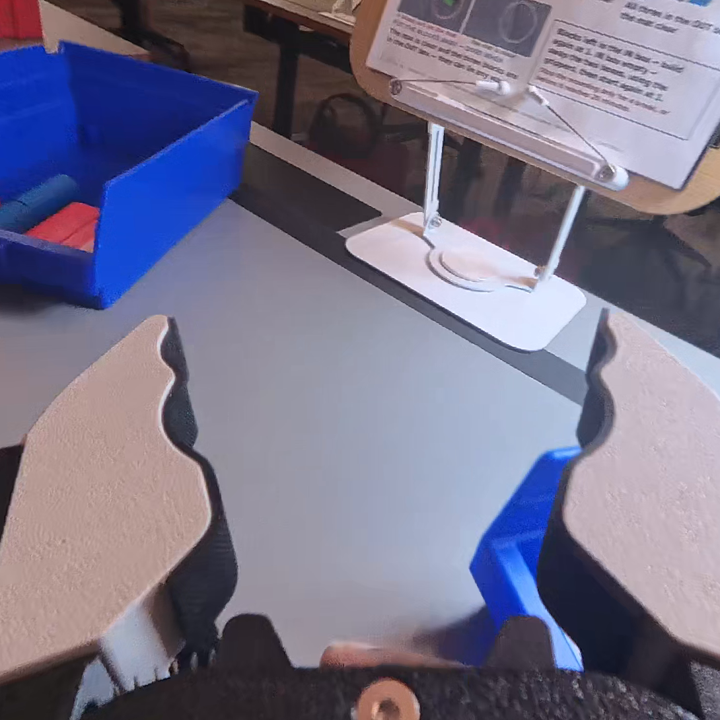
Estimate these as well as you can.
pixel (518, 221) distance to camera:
242.5 cm
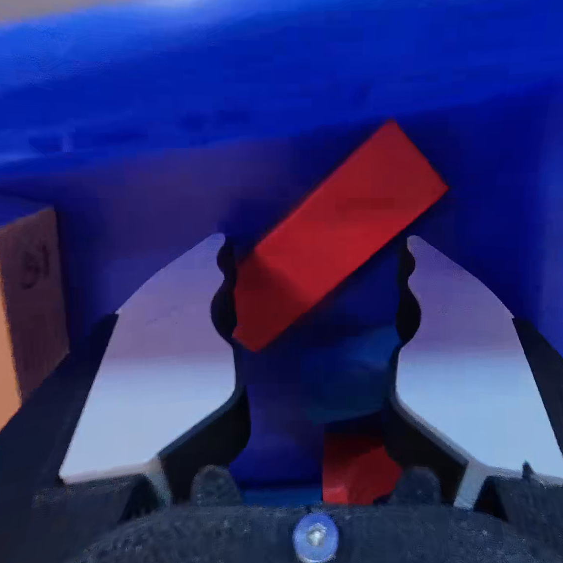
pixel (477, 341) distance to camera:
8.2 cm
